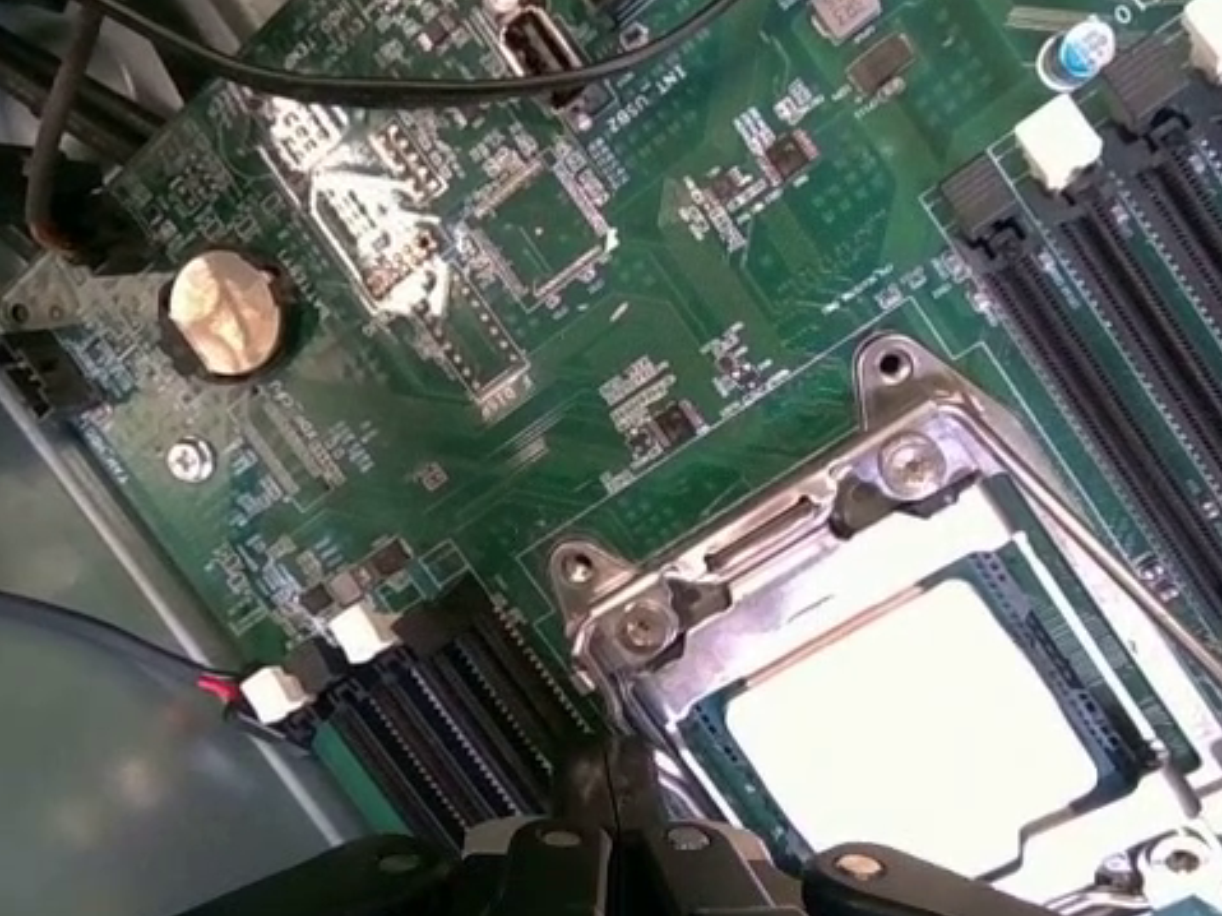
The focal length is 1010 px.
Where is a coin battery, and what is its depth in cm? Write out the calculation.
Location: (225, 312)
Edge pixels: (211, 376), (238, 254)
Span in pixels = √((238 - 211)² + (376 - 254)²) = 125 px
Real span ≈ 2.0 cm
Depth = focal length × real span / span in pixels = 1010 × 2.0 / 125 = 16.2 cm
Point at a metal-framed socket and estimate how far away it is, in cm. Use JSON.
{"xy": [909, 473], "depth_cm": 13.9}
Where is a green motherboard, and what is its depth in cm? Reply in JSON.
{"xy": [475, 202], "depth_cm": 15.1}
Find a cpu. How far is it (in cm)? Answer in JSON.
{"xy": [919, 718], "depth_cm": 14.6}
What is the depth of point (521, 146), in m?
0.147
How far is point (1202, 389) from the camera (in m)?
0.129
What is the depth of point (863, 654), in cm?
14.5
